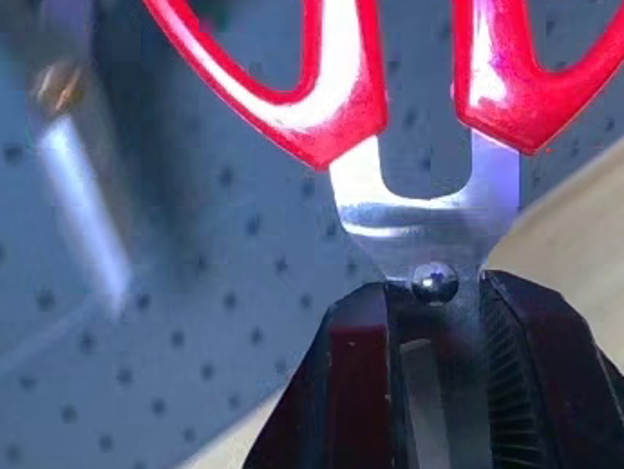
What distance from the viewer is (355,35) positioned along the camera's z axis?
8.7 cm

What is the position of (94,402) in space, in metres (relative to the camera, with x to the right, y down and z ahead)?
(-0.086, 0.067, 0.289)

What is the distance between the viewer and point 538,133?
0.297 ft

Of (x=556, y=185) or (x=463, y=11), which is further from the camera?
(x=556, y=185)

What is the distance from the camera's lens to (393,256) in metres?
0.095

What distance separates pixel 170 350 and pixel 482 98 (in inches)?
8.80

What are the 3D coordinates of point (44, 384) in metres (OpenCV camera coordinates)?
(-0.100, 0.057, 0.275)

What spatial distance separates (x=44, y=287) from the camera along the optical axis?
0.819 feet

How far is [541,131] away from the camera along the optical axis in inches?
3.58

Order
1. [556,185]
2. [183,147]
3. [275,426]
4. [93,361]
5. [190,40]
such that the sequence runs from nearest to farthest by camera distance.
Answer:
1. [275,426]
2. [190,40]
3. [183,147]
4. [93,361]
5. [556,185]

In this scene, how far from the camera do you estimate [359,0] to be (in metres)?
0.087

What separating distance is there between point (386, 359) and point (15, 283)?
201 mm

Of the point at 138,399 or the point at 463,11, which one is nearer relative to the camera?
the point at 463,11

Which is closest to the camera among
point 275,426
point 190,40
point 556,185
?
point 275,426

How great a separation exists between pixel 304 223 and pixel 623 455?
0.221 metres

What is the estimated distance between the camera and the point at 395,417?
0.223 feet

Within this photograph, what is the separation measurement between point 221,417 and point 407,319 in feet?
0.774

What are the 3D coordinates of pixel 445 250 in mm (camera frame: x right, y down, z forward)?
(18, 2, 95)

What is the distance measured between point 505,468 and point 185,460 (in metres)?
0.268

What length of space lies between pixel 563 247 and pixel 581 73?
241 mm

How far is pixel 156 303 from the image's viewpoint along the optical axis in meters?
0.273

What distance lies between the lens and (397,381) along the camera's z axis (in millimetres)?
74
